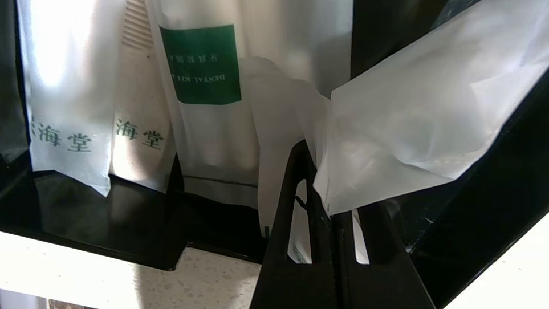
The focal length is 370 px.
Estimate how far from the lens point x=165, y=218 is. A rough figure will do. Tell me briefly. Roughly 17 cm from the viewpoint.
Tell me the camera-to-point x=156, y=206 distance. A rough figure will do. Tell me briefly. I'd say 17 cm.
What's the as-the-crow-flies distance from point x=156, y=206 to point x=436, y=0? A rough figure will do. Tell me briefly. It comes to 14 cm.
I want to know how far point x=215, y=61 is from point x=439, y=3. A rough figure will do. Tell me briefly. approx 8 cm
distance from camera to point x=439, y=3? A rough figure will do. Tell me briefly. I'd estimate 13 cm.
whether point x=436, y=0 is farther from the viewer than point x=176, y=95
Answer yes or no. no
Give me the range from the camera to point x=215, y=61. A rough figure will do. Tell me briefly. About 14 cm.
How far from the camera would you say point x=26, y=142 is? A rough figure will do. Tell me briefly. 16 cm.
